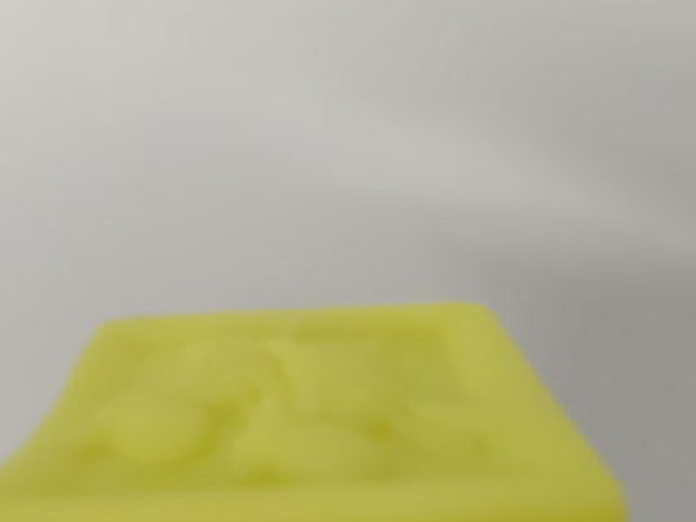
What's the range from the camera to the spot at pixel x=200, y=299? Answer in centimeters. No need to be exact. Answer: Roughly 23 cm.
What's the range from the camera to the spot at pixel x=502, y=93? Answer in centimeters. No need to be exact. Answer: Roughly 22 cm.
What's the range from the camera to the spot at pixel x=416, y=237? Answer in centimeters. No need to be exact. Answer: Roughly 23 cm.
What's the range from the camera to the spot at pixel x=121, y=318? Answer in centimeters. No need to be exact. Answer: Roughly 23 cm.
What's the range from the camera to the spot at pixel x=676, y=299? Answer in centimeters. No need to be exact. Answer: Roughly 24 cm.
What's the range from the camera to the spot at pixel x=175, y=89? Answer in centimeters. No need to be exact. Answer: Roughly 22 cm.
